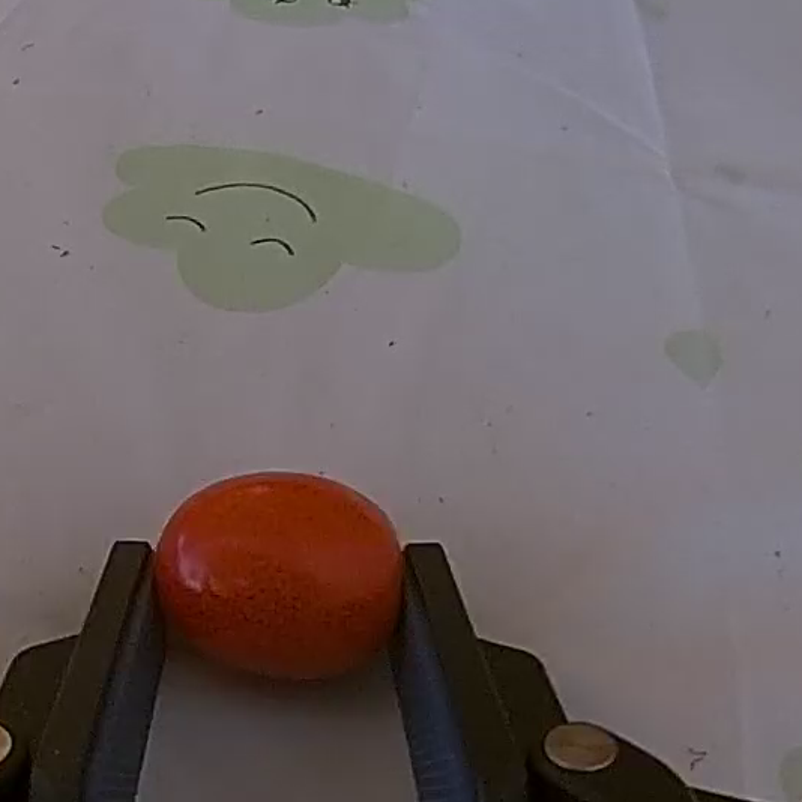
Looking at the gripper camera image, is the small red tomato at pixel (274, 568) wider than 48 millimeters?

No

Which way does the small red tomato at pixel (274, 568) need to move, left or right, to be horizontally centred in the photo?

Right

